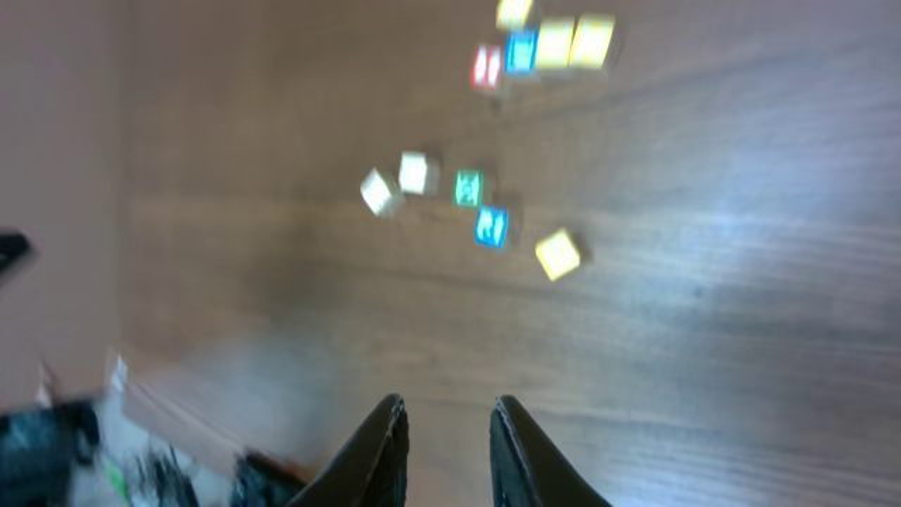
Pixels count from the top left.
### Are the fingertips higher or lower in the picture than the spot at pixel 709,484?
Higher.

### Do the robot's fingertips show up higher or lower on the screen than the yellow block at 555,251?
Lower.

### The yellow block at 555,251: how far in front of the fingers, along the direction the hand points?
28.2 cm.

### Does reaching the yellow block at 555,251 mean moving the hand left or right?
Right.

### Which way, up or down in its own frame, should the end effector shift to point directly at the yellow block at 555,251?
Down.

